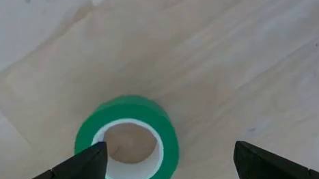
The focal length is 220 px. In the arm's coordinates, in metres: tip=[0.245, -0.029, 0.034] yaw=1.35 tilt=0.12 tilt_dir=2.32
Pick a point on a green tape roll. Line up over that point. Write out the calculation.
Green tape roll: pixel (127, 147)
Going straight down, the gripper lands at: (164, 134)
Offset right in the picture ≈ -0.023 m
Offset up in the picture ≈ -0.020 m
Picture right, in the arm's axes = (cos(yaw), sin(yaw)) = (cos(1.35), sin(1.35)) = (0.219, 0.976)
Picture up, in the arm's axes = (-sin(yaw), cos(yaw)) = (-0.976, 0.219)
Move = offset right × picture right + offset up × picture up = -0.023 × (0.219, 0.976) + (-0.020) × (-0.976, 0.219) = (0.014, -0.027) m
Goal = tip + move = (0.245, -0.029) + (0.014, -0.027) = (0.259, -0.056) m
Distance to move = √(0.014² + (-0.027)²) = 0.030 m
Lined up already (within 0.02 m)? 0.030 ≥ 0.02, so no
